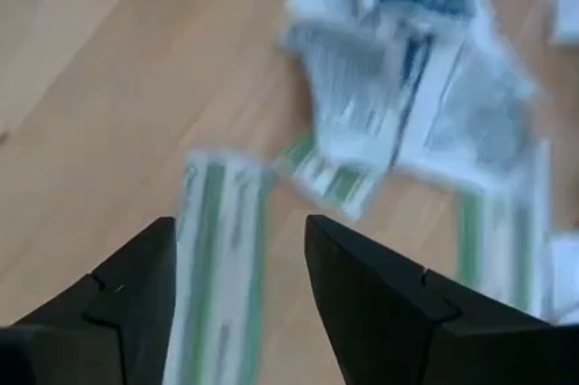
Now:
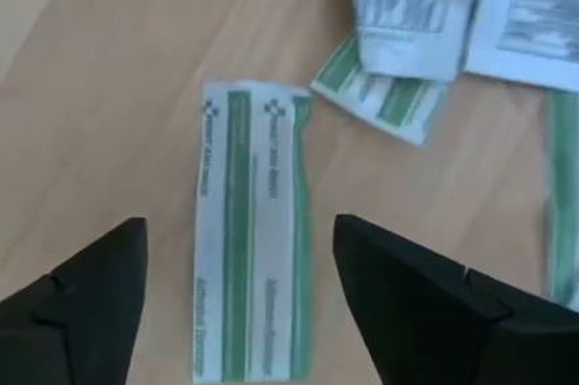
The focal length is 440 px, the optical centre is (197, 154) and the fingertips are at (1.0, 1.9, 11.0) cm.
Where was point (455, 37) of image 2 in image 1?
[389, 136]
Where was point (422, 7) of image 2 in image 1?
[365, 113]
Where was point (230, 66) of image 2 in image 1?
[211, 140]
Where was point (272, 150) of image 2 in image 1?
[238, 211]
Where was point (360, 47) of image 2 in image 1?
[316, 136]
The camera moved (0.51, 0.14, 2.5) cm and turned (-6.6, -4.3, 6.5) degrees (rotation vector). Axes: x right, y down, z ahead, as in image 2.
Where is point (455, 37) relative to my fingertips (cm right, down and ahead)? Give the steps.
Match in image 1: (389, 136)
Lens distortion: small
Without the rotation = (389, 136) rotated by (6.6, 4.3, -6.5) degrees = (426, 58)
Parallax in x = 426 − 455 = -29 px
Pixels from centre = 426 − 197 = 229 px
Depth = (focal length × move right − pixels from centre × move ahead) / parallax = (440 × 0.51 − 229 × 2.5) / (-29) = (224.4 − 572.5) / (-29) = -348.1 / (-29) = 12.0 cm
Right of the camera = (x − centre x) × depth / focal length = (455 − 197) × 12.0 / 440 = 7.0 cm
Down from the camera = (y − centre y) × depth / focal length = (37 − 154) × 12.0 / 440 = -3.2 cm
Offset = (right, down, depth) − fingertips = (7.0, -3.2, 12.0) − (1.0, 1.9, 11.0) = (6.0, -5.1, 1.0) cm
Between the fingers? no
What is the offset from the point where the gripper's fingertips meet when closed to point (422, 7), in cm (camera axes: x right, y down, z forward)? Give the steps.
Match in image 1: (365, 113)
Lens distortion: small
Without the rotation = (365, 113) rotated by (6.6, 4.3, -6.5) degrees = (399, 37)
Parallax in y = 37 − 7 = 30 px
Pixels from centre = 37 − 154 = -117 px
Depth = (focal length × move down − pixels from centre × move ahead) / parallax = (440 × 0.14 − (-117) × 2.5) / 30 = (61.6 − (-292.5)) / 30 = 354.1 / 30 = 11.8 cm
Right of the camera = (x − centre x) × depth / focal length = (422 − 197) × 11.8 / 440 = 6.0 cm
Down from the camera = (y − centre y) × depth / focal length = (7 − 154) × 11.8 / 440 = -3.9 cm
Offset = (right, down, depth) − fingertips = (6.0, -3.9, 11.8) − (1.0, 1.9, 11.0) = (5.0, -5.8, 0.8) cm
Between the fingers? no
